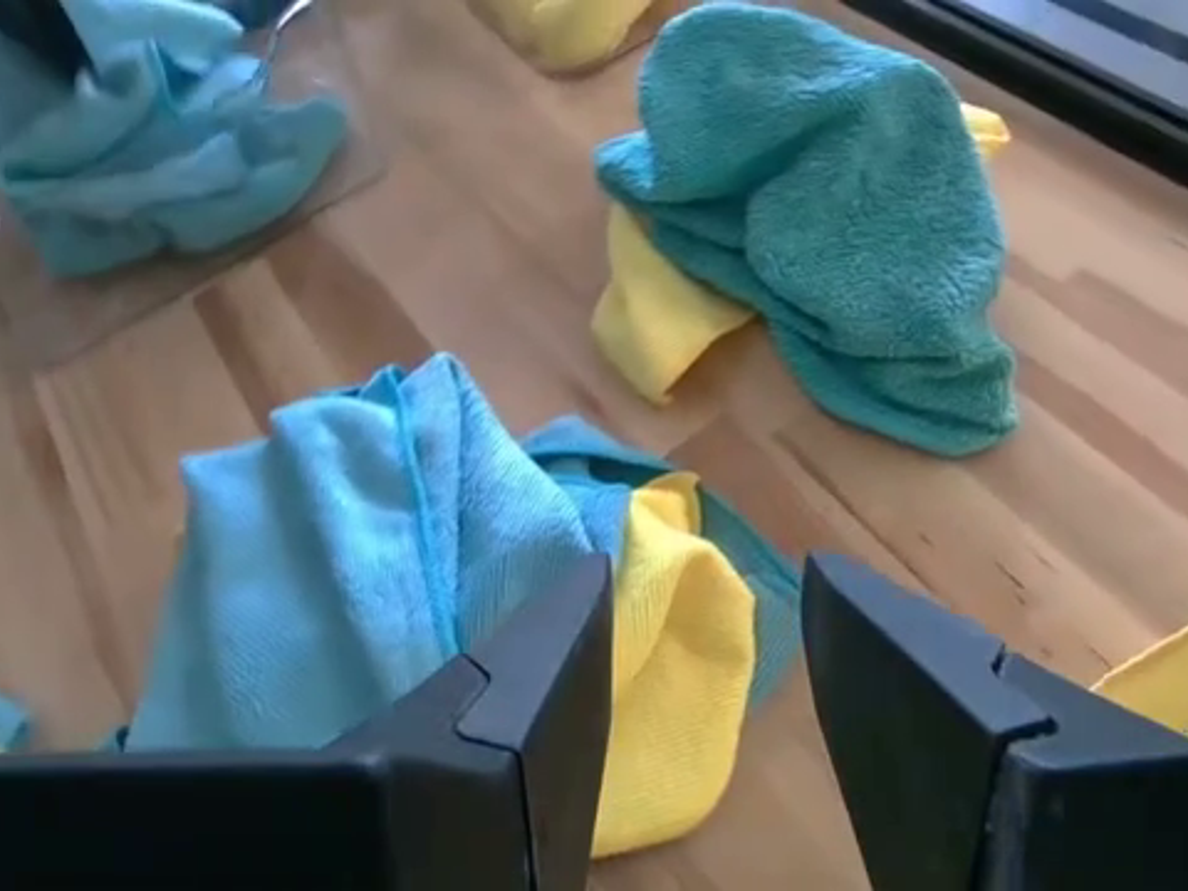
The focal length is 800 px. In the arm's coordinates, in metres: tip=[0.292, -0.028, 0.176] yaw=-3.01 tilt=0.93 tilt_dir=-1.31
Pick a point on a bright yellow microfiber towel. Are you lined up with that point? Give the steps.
Bright yellow microfiber towel: pixel (681, 592)
Spot straight below the gripper: (777, 793)
Error right in the image ≈ -0.024 m
Error up in the image ≈ 0.056 m
Image right, in the arm's axes = (cos(yaw), sin(yaw)) = (cos(-3.01), sin(-3.01)) = (-0.991, -0.131)
Image up, in the arm's axes = (-sin(yaw), cos(yaw)) = (0.131, -0.991)
Move = error right × image right + error up × image up = -0.024 × (-0.991, -0.131) + 0.056 × (0.131, -0.991) = (0.031, -0.052) m
Target = tip + move = (0.292, -0.028) + (0.031, -0.052) = (0.323, -0.080) m
Distance to move = √(0.031² + (-0.052)²) = 0.061 m
Lined up (within 0.02 m)? 0.061 ≥ 0.02, so no
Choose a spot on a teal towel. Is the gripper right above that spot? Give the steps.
Teal towel: pixel (803, 176)
Spot straight below the gripper: (777, 793)
Error right in the image ≈ 0.032 m
Error up in the image ≈ 0.219 m
Image right, in the arm's axes = (cos(yaw), sin(yaw)) = (cos(-3.01), sin(-3.01)) = (-0.991, -0.131)
Image up, in the arm's axes = (-sin(yaw), cos(yaw)) = (0.131, -0.991)
Move = error right × image right + error up × image up = 0.032 × (-0.991, -0.131) + 0.219 × (0.131, -0.991) = (-0.003, -0.221) m
Target = tip + move = (0.292, -0.028) + (-0.003, -0.221) = (0.289, -0.249) m
Distance to move = √((-0.003)² + (-0.221)²) = 0.221 m
Lined up (within 0.02 m)? 0.221 ≥ 0.02, so no
